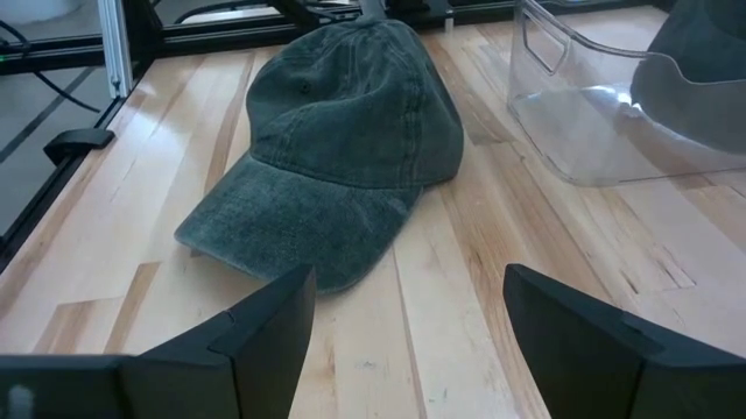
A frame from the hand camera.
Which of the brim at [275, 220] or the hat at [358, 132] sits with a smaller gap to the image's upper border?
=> the hat
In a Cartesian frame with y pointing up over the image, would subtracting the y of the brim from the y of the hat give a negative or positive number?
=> positive
